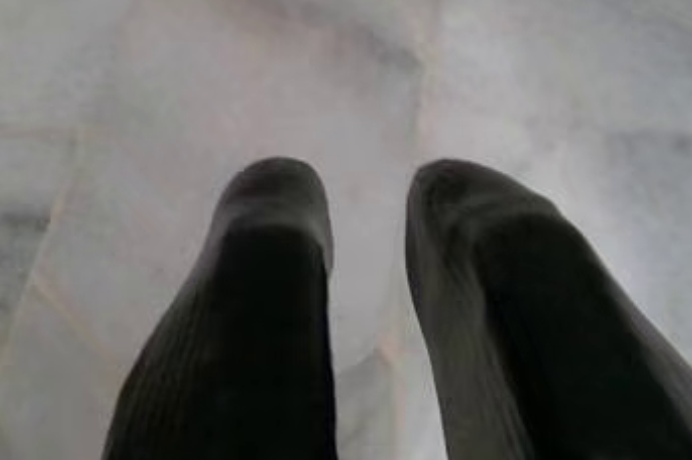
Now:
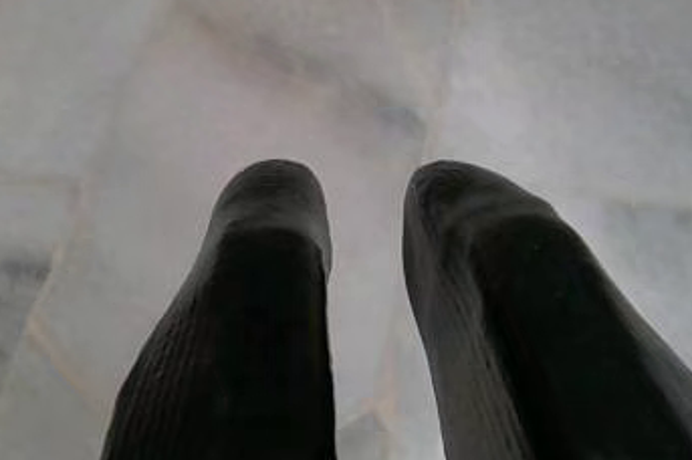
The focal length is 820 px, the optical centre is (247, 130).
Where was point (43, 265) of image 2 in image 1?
[42, 216]
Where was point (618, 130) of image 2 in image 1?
[614, 60]
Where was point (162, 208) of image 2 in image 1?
[160, 156]
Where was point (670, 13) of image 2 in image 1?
out of view
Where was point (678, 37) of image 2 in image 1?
out of view
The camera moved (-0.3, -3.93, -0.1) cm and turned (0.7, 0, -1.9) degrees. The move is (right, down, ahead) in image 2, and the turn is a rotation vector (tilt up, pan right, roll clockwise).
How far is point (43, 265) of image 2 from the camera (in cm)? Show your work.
In image 1: (42, 216)
Lens distortion: small
With the camera's turn undone = (42, 216) rotated by (-0.7, 0, 1.9) degrees = (39, 219)
Disparity in y = 219 - 265 = -46 px
Pixels from centre = 219 - 130 = 89 px
Depth = (focal length * move down - pixels from centre * move ahead) / disparity = (820 * (-3.93) - 89 * (-0.1)) / (-46) = (-3222.6 - (-8.9)) / (-46) = -3213.7 / (-46) = 69.9 cm
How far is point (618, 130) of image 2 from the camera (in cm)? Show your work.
In image 1: (614, 60)
Lens distortion: small
With the camera's turn undone = (614, 60) rotated by (-0.7, 0, 1.9) degrees = (616, 82)
Disparity in y = 82 - 130 = -48 px
Pixels from centre = 82 - 130 = -48 px
Depth = (focal length * move down - pixels from centre * move ahead) / disparity = (820 * (-3.93) - (-48) * (-0.1)) / (-48) = (-3222.6 - 4.8) / (-48) = -3227.4 / (-48) = 67.2 cm
